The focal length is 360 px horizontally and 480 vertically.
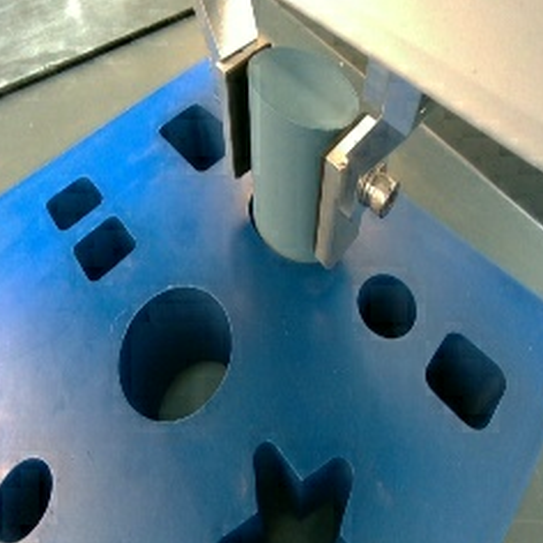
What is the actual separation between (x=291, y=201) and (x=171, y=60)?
25.8 cm

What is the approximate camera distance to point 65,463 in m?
0.119

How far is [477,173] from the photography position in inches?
9.66

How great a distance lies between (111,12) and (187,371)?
0.965ft

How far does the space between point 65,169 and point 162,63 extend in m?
0.173

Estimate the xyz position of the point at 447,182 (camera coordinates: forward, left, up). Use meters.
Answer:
(0.242, -0.120, 0.045)

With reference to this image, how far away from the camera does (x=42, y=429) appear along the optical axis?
0.411 ft

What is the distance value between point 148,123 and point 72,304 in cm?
9.5

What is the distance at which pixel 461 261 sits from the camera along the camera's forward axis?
5.79 inches

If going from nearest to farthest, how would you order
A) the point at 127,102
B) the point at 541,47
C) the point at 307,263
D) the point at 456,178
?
the point at 541,47, the point at 307,263, the point at 456,178, the point at 127,102

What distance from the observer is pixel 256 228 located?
165 millimetres

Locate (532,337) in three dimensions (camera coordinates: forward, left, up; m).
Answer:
(0.129, -0.094, -0.018)

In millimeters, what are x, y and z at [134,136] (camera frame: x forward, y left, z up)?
(200, 77, 57)

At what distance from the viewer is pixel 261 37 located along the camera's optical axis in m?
0.131

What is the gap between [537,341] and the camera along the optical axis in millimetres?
128

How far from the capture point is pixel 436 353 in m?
0.133

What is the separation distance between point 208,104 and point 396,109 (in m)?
0.142

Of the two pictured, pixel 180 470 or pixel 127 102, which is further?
pixel 127 102

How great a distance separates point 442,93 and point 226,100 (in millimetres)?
77

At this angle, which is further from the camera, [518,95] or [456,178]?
[456,178]

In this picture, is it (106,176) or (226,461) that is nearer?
(226,461)

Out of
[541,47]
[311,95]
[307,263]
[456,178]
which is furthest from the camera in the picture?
[456,178]

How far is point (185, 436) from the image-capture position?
12.2 cm
